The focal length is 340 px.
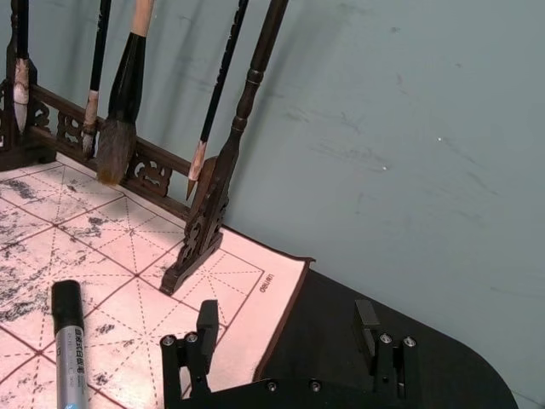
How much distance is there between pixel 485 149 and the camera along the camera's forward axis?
1.117 feet

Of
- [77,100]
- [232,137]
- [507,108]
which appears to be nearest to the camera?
[232,137]

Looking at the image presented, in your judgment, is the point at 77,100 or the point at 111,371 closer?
the point at 111,371

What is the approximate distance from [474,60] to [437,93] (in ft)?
0.14

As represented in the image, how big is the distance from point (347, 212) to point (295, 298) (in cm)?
12.0

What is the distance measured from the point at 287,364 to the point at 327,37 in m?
0.32

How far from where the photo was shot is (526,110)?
32.1 centimetres

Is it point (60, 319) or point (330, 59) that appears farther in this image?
point (330, 59)

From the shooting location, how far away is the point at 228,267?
1.218 feet

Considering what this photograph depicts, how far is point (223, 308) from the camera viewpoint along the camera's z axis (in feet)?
1.04

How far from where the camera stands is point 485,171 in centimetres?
34.7

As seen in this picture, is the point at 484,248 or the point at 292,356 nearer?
the point at 292,356

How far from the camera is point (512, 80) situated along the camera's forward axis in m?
0.32

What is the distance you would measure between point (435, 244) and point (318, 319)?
0.16 metres

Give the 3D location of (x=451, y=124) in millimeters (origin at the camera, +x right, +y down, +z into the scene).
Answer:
(183, -83, 342)

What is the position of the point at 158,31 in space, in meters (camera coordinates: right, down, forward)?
(-0.134, -0.203, 0.388)

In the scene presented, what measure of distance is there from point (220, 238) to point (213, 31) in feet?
0.76

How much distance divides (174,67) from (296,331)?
1.074ft

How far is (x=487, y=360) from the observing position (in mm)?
415

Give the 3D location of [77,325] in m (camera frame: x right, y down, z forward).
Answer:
(-0.140, 0.085, 0.236)

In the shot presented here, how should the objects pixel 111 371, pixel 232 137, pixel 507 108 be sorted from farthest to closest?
pixel 507 108, pixel 232 137, pixel 111 371

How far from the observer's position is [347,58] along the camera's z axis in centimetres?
34.7

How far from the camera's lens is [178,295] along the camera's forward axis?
0.31 meters
